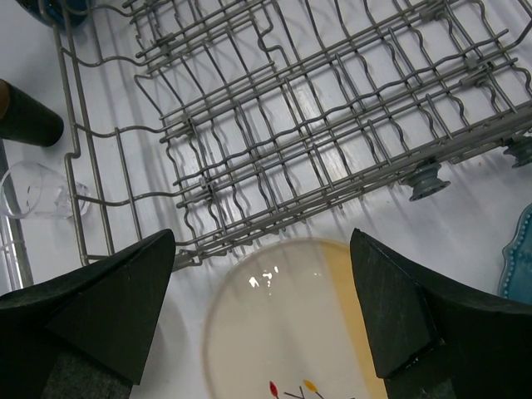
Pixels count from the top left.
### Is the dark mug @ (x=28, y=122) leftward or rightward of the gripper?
Left for the dark mug @ (x=28, y=122).

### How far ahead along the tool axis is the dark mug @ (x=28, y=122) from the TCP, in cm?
Approx. 24.0 centimetres.

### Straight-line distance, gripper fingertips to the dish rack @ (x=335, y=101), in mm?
I estimate 238 millimetres.

